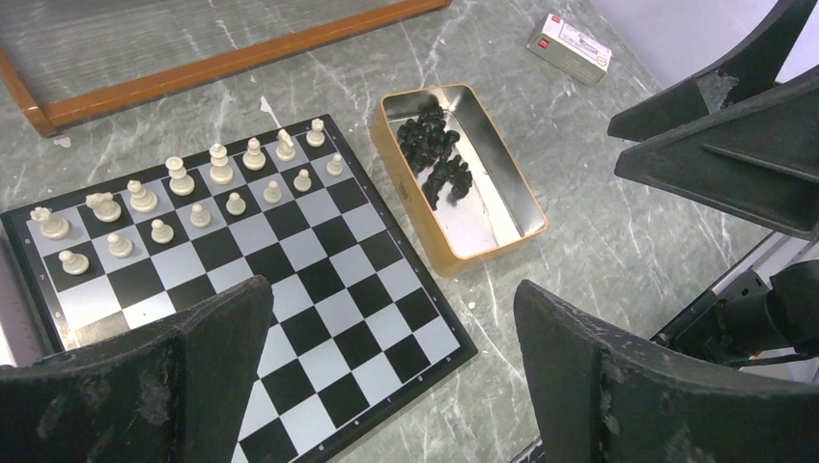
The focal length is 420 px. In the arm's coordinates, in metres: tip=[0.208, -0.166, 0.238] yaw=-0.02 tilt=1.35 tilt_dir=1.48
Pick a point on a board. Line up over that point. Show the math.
Board: at (368, 338)
Spot straight below the gripper: (319, 366)
Error right in the picture: about 0.038 m
Error up in the picture: about 0.026 m
Picture right, in the arm's axes = (cos(yaw), sin(yaw)) = (cos(-0.02), sin(-0.02)) = (1.000, -0.020)
Picture up, in the arm's axes = (-sin(yaw), cos(yaw)) = (0.020, 1.000)
Move = error right * picture right + error up * picture up = 0.038 * (1.000, -0.020) + 0.026 * (0.020, 1.000) = (0.039, 0.025) m
New position = tip + move = (0.208, -0.166) + (0.039, 0.025) = (0.247, -0.141) m
Length of the move = sqrt(0.039^2 + 0.025^2) = 0.046 m
Lined up before moving (within 0.02 m)? 0.046 >= 0.02, so no
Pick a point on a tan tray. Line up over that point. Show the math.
Tan tray: at (476, 229)
Spot straight below the gripper: (319, 366)
Error right in the picture: about 0.153 m
Error up in the picture: about 0.153 m
Picture right, in the arm's axes = (cos(yaw), sin(yaw)) = (cos(-0.02), sin(-0.02)) = (1.000, -0.020)
Picture up, in the arm's axes = (-sin(yaw), cos(yaw)) = (0.020, 1.000)
Move = error right * picture right + error up * picture up = 0.153 * (1.000, -0.020) + 0.153 * (0.020, 1.000) = (0.156, 0.150) m
New position = tip + move = (0.208, -0.166) + (0.156, 0.150) = (0.364, -0.016) m
Length of the move = sqrt(0.156^2 + 0.150^2) = 0.216 m
Lined up before moving (within 0.02 m)? 0.216 >= 0.02, so no
